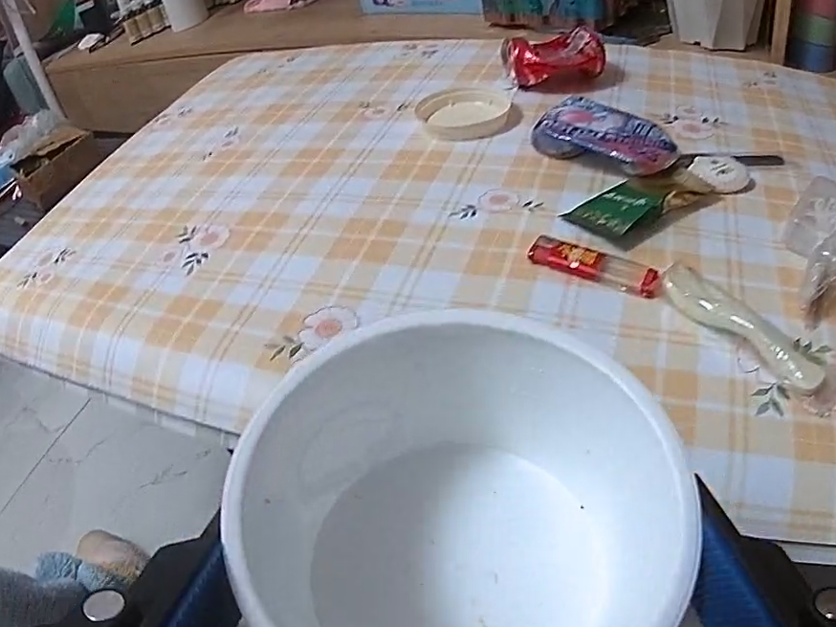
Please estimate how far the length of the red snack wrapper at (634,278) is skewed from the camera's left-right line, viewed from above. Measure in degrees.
32
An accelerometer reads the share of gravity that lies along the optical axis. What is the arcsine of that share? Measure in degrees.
44
